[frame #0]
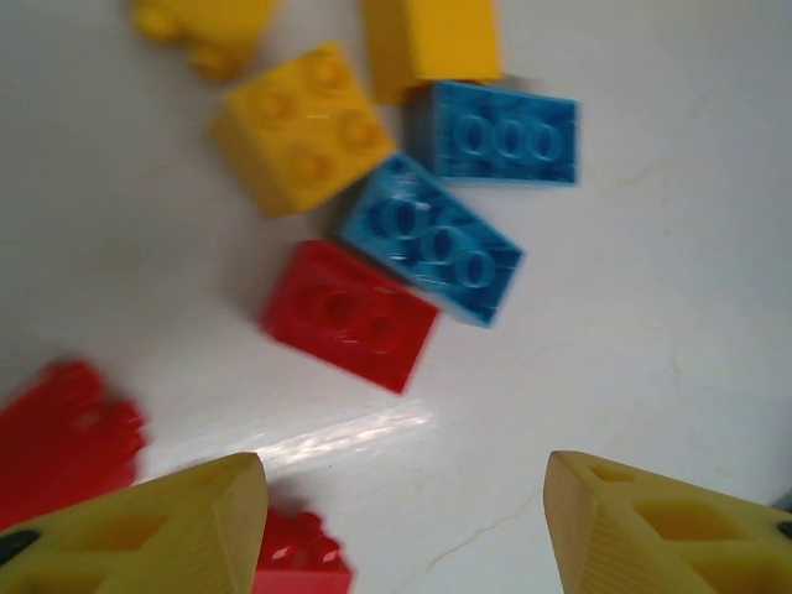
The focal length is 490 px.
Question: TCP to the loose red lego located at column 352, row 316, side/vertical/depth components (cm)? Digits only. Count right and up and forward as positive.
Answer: (-1.5, 0.3, 6.1)

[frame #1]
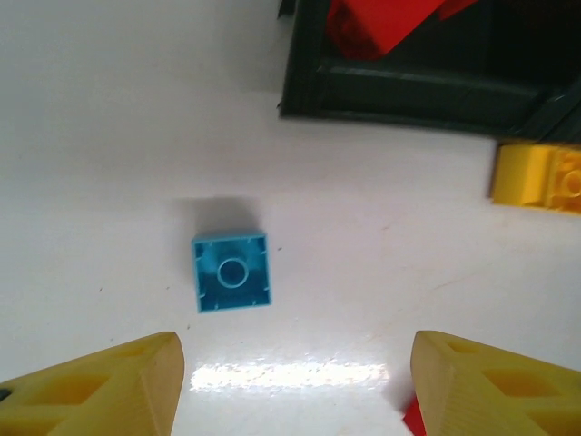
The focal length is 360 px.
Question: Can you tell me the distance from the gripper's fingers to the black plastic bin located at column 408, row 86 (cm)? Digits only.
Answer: 10.6

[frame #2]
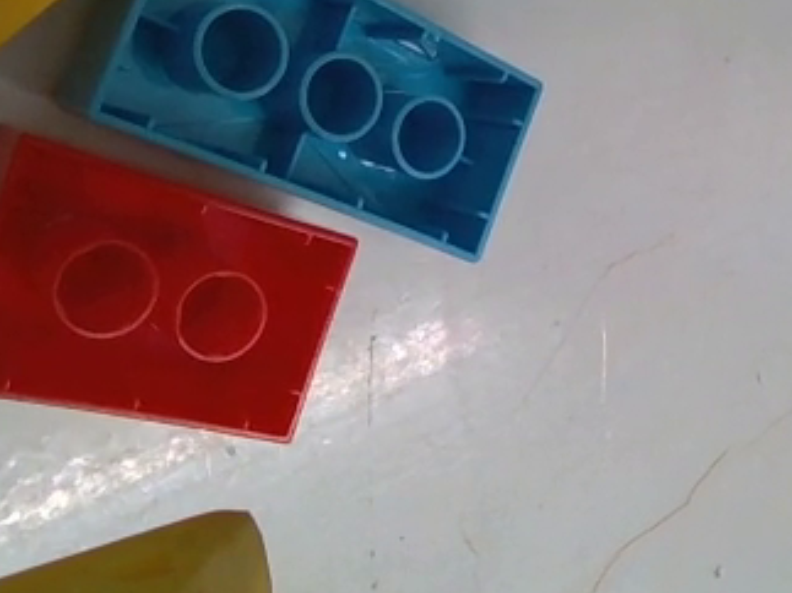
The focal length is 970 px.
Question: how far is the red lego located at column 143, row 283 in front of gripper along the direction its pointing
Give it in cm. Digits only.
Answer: 4.0

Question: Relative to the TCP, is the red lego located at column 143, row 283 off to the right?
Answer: no

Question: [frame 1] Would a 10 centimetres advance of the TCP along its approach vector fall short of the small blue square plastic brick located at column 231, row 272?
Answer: no

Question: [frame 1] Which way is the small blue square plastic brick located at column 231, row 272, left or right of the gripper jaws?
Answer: left

